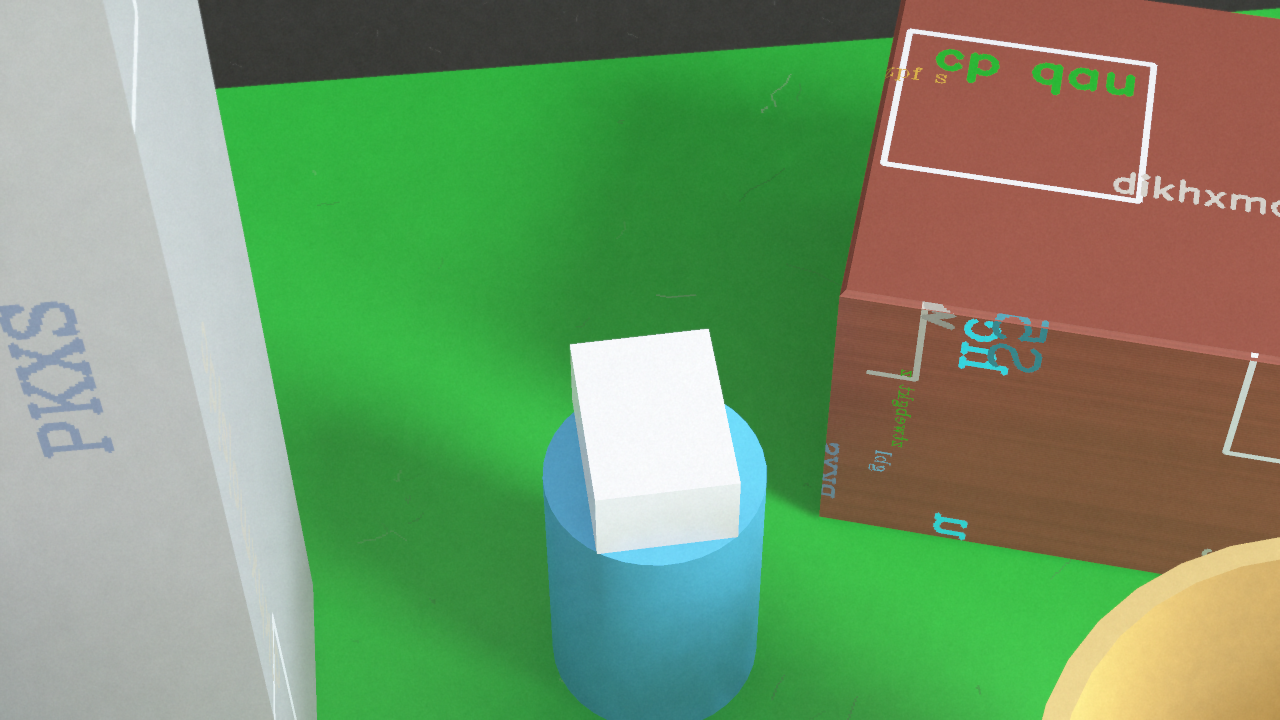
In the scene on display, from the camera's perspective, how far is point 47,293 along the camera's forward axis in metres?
0.233

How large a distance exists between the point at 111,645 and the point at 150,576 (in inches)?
0.58

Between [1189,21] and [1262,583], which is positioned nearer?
[1262,583]

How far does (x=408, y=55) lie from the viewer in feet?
2.280

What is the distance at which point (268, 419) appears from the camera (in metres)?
0.326

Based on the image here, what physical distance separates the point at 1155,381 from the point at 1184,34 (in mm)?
63

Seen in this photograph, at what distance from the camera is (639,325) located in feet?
1.348

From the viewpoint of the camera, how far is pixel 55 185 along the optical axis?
22.2cm

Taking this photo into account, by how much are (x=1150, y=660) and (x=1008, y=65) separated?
0.115 m

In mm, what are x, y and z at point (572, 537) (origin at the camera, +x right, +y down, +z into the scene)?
(-9, 24, 331)

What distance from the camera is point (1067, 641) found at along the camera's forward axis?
14.63 inches

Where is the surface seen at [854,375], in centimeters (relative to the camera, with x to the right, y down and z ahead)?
(3.1, 0.2, 35.6)

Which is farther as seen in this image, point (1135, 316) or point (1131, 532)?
point (1131, 532)

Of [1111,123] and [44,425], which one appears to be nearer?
[44,425]

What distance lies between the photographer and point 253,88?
44.7 centimetres

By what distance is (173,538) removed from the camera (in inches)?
10.49

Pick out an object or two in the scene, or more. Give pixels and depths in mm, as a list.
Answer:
- block [654,441]: 325 mm

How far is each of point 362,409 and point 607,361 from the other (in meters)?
0.078
